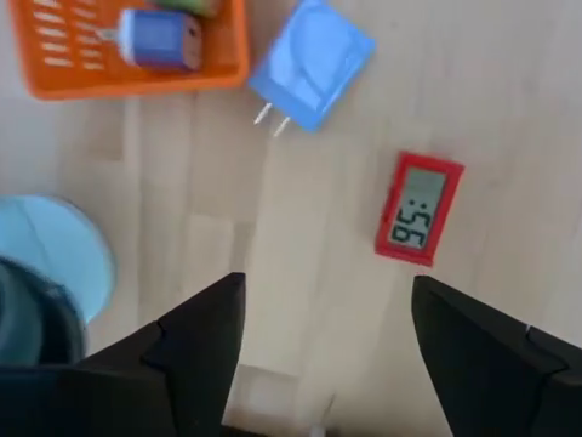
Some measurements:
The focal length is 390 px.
What's the camera depth reading for the blue plug adapter at (x=312, y=63)?
Answer:
7.9 in
What's the camera depth reading for the spot at (x=17, y=24)?
Answer:
7.3 in
What's the camera depth reading for the red clock at (x=421, y=209)?
Answer:
8.9 in
What's the camera depth reading for the spot at (x=364, y=289)?
Answer:
10.1 in
